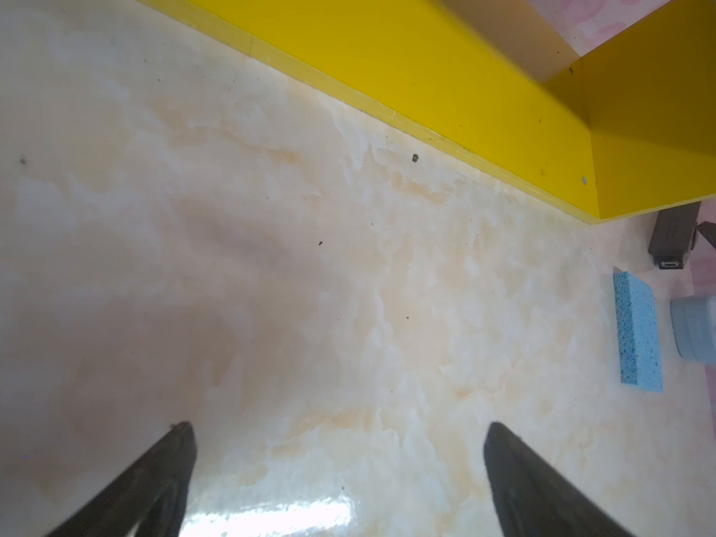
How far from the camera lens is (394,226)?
0.20 meters

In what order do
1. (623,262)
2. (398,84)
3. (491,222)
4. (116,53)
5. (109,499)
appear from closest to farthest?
(109,499), (116,53), (398,84), (491,222), (623,262)

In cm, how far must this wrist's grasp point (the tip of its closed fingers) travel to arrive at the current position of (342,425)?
6.8

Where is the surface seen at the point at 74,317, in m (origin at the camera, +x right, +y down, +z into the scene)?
(-0.104, 0.017, 0.103)

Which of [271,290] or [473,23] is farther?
[473,23]

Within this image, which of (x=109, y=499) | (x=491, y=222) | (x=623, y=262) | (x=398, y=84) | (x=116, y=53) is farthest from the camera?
(x=623, y=262)

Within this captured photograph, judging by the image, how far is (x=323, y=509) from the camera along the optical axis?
0.14m

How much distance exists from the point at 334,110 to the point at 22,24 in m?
0.14

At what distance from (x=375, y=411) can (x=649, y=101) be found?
0.41m

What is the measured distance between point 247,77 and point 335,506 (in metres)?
0.21

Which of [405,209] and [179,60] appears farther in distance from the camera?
[405,209]

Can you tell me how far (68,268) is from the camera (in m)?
0.10

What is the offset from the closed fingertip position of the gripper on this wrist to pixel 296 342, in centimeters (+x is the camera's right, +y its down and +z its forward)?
(-2.4, -1.6, 5.5)

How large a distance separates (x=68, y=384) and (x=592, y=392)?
40.3 cm

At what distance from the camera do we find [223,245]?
13.5 centimetres

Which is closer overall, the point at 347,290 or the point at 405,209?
the point at 347,290

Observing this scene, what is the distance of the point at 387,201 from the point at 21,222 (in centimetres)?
17.1

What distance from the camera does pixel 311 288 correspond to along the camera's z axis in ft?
0.52

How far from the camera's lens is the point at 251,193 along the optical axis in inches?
5.78

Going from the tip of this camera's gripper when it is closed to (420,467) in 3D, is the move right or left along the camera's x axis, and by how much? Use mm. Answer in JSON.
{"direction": "right", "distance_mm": 44}

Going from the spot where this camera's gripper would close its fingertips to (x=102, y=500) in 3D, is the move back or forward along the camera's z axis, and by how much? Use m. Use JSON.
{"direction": "back", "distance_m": 0.033}

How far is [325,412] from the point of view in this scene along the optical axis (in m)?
0.15

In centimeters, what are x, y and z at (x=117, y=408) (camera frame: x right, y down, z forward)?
(-9.0, 4.9, 10.6)

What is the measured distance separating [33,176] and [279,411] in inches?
5.16

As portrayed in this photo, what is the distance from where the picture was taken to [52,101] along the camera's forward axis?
107 millimetres

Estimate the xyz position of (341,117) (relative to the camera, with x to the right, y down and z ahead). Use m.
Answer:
(-0.011, -0.087, 0.185)

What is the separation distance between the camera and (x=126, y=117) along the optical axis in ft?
0.40
